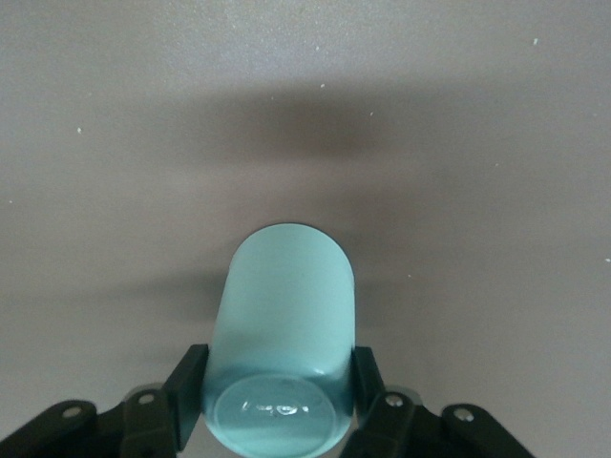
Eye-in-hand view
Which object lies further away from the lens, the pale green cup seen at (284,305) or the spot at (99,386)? The spot at (99,386)
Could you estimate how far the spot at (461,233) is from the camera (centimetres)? 18.8 centimetres
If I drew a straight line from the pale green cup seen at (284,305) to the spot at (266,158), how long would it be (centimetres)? 7.1 centimetres
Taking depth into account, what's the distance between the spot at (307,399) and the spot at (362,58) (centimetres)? 13.7 centimetres
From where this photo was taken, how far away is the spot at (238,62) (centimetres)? 15.8 centimetres
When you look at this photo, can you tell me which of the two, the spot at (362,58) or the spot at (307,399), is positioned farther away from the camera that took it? The spot at (362,58)
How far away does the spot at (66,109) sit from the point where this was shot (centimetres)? 16.9 centimetres
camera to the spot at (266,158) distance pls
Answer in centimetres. 17.5 centimetres
